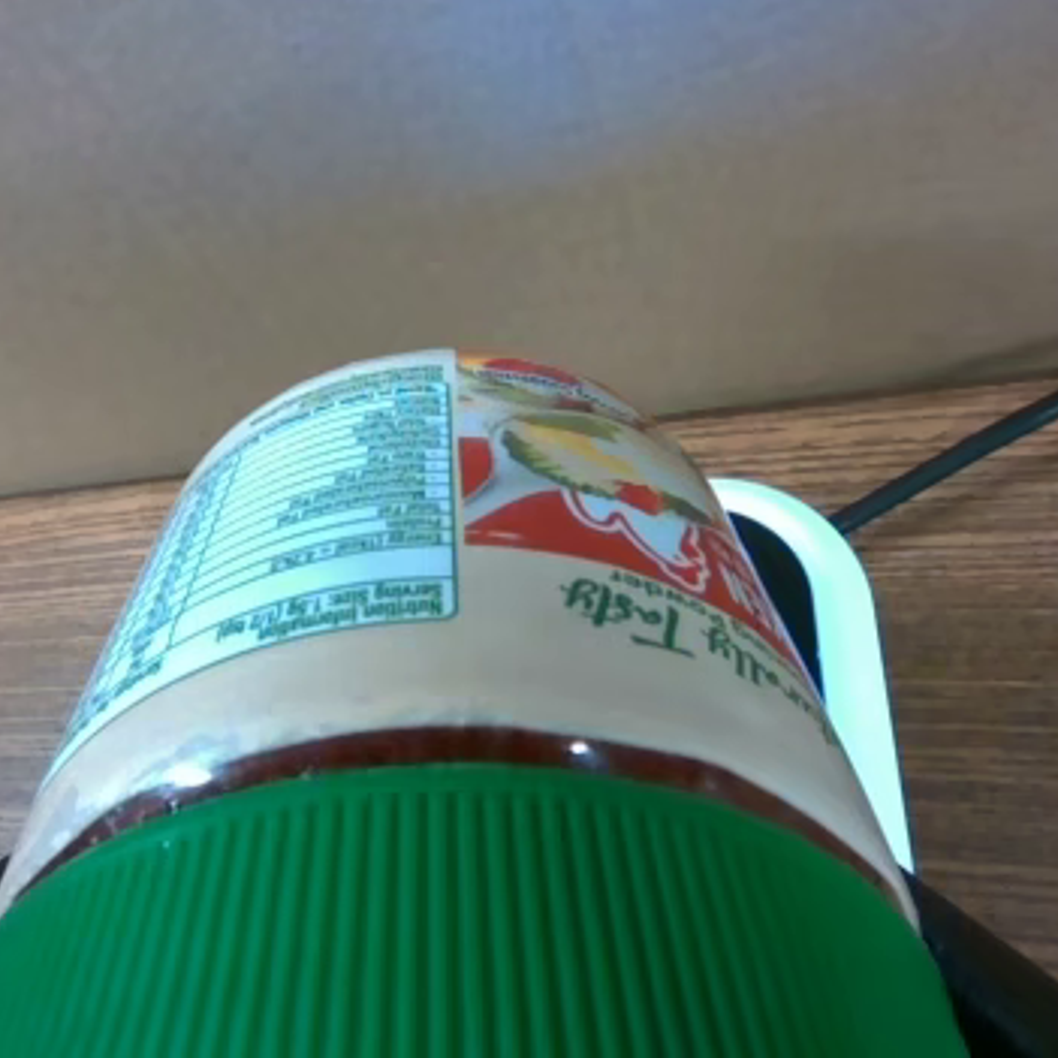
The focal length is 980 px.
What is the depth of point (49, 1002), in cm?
5.6
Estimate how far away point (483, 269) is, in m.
0.193
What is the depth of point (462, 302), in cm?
20.4
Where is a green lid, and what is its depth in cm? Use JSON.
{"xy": [447, 908], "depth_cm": 5.3}
